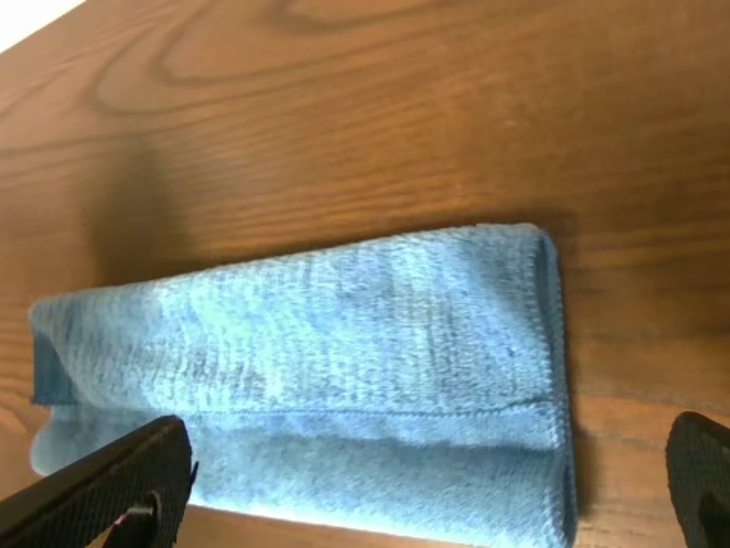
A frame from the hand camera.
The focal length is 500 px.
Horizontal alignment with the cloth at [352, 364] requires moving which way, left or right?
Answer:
left
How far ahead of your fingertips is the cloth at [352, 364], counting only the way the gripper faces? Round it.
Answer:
9cm
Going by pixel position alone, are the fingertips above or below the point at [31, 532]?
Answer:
above
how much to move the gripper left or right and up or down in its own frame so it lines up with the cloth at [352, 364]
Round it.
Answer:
left: 3cm, down: 4cm
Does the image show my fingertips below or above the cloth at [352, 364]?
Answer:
below
